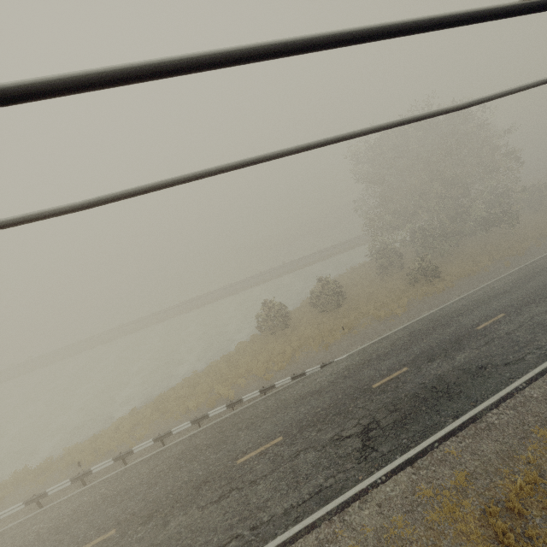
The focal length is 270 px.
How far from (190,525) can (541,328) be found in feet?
61.4

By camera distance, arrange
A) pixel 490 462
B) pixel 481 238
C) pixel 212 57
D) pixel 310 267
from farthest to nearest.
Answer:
pixel 310 267, pixel 481 238, pixel 490 462, pixel 212 57

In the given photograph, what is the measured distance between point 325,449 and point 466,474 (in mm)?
4900

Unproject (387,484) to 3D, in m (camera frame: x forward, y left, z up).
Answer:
(9.61, -4.01, -7.40)

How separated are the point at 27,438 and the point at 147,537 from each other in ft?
62.4

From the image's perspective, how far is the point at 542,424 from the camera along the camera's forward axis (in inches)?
391

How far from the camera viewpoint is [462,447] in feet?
32.9

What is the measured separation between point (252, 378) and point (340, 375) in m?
6.24

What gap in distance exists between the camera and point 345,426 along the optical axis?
12211mm

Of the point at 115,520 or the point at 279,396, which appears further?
the point at 279,396

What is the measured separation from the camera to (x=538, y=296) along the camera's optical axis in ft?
55.6

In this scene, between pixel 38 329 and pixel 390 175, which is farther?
pixel 38 329

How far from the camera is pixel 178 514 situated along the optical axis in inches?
422

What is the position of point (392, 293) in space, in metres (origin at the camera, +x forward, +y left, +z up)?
(24.25, -10.57, -1.78)

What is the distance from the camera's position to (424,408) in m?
11.9

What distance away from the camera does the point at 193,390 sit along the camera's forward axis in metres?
19.8

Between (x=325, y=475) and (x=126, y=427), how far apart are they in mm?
13591

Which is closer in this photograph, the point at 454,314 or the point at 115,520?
the point at 115,520

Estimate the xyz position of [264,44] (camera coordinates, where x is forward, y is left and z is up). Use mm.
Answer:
(1206, 40, 1012)

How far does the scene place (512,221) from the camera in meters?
25.8

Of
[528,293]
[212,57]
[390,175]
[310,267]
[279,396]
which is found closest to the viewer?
[212,57]

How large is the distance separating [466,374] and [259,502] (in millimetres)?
10677
